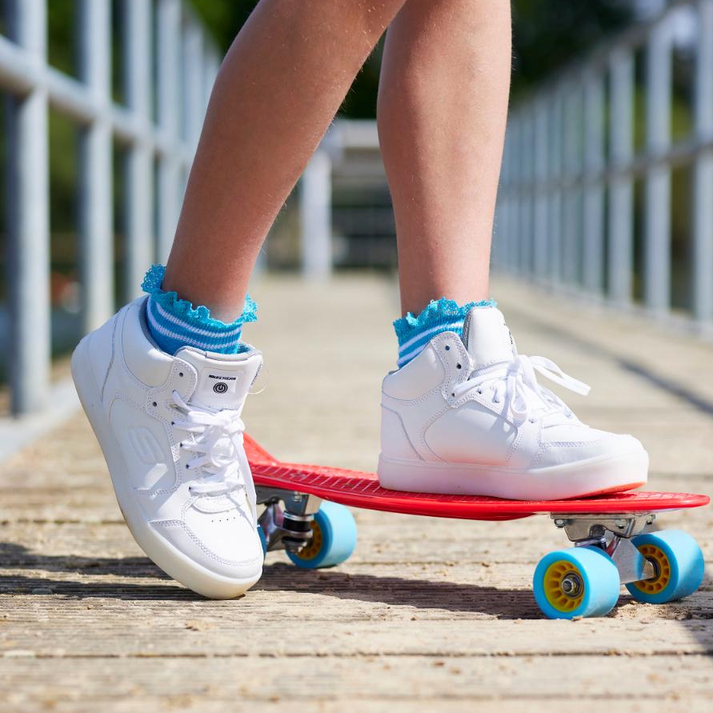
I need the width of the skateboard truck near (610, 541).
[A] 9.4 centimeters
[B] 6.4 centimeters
[A]
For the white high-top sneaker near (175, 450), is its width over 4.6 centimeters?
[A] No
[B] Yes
[B]
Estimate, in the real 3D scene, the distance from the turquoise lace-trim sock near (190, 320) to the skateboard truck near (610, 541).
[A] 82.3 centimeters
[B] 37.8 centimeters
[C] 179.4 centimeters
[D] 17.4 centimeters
[B]
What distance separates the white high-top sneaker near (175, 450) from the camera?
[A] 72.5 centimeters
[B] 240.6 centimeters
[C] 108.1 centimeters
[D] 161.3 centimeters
[D]
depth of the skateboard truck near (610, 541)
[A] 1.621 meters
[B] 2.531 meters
[A]
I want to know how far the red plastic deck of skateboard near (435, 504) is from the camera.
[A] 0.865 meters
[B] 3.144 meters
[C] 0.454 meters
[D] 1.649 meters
[D]
